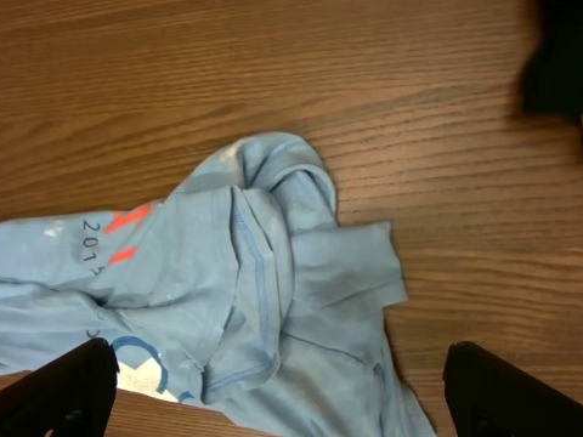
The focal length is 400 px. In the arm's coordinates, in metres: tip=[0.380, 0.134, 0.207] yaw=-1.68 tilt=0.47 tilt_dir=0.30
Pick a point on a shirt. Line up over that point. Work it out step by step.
Shirt: pixel (283, 389)
Going straight down, the gripper lands at: (334, 263)
Gap right in the picture ~ -0.038 m
Gap up in the picture ~ -0.097 m
Picture right, in the arm's axes = (cos(yaw), sin(yaw)) = (cos(-1.68), sin(-1.68)) = (-0.109, -0.994)
Picture up, in the arm's axes = (-sin(yaw), cos(yaw)) = (0.994, -0.109)
Move = gap right * picture right + gap up * picture up = -0.038 * (-0.109, -0.994) + (-0.097) * (0.994, -0.109) = (-0.092, 0.048) m
Goal = tip + move = (0.380, 0.134) + (-0.092, 0.048) = (0.288, 0.182) m
Length of the move = sqrt((-0.092)**2 + 0.048**2) = 0.104 m
Lined up to begin with (within 0.02 m)? 0.104 >= 0.02, so no
